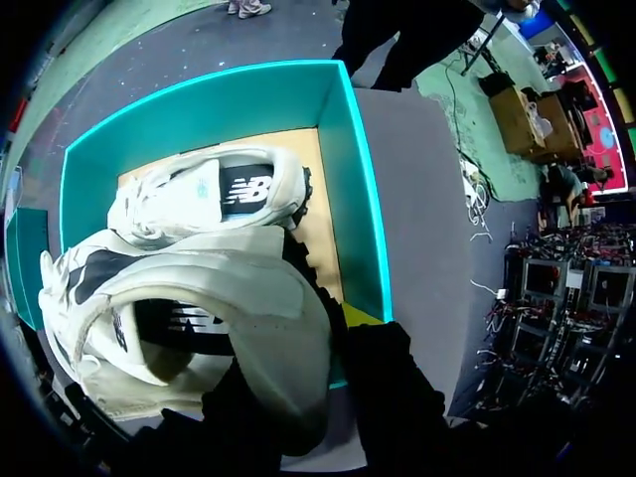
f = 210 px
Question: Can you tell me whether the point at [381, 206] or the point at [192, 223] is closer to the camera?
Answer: The point at [192, 223]

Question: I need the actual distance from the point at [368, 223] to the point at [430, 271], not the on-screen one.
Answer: 23.4 cm

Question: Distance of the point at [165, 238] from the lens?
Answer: 16.9 cm

